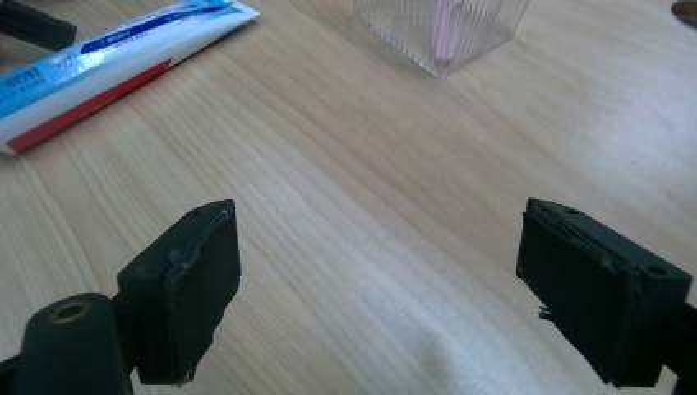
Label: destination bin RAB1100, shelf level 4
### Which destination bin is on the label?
The destination bin is RAB1100.

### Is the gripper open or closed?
Open

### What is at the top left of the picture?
It is a blue, white and red toothpaste tube lying on the table.

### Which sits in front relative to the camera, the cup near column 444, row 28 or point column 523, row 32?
The cup near column 444, row 28

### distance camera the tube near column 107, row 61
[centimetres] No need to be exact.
22 cm

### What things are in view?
Toothpaste tube, clear ribbed container, wooden table, black gripper fingers

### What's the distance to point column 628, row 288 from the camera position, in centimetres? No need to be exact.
6 cm

